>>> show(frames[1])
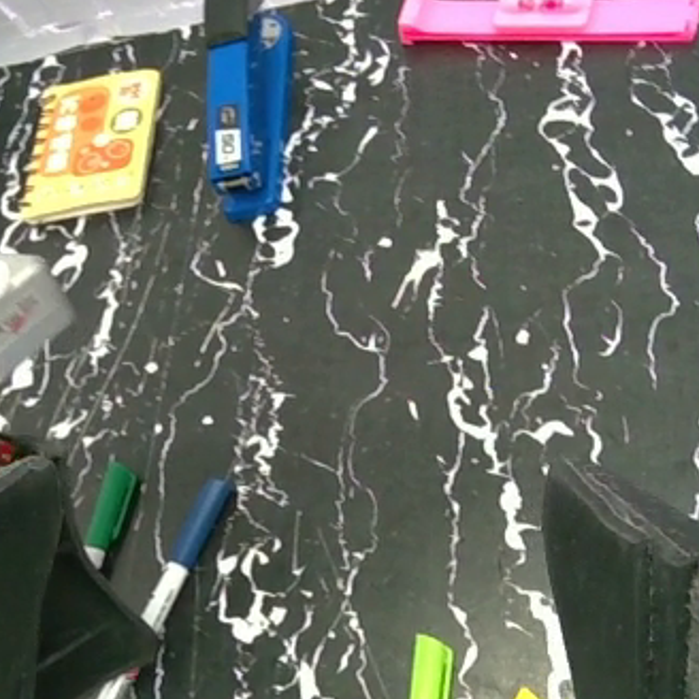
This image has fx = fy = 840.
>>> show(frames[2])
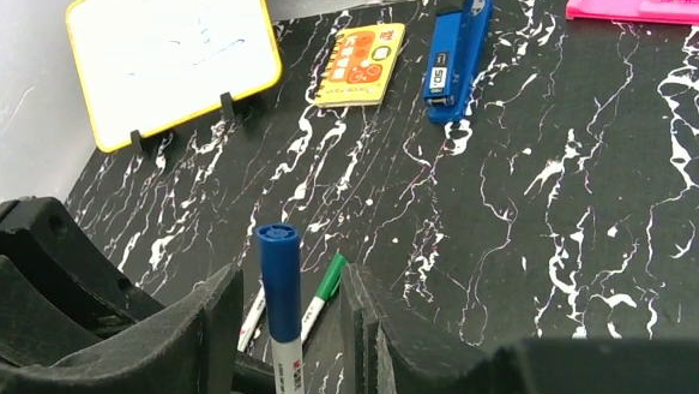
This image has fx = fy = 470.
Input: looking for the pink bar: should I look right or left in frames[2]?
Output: right
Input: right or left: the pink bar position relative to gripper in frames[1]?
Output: right
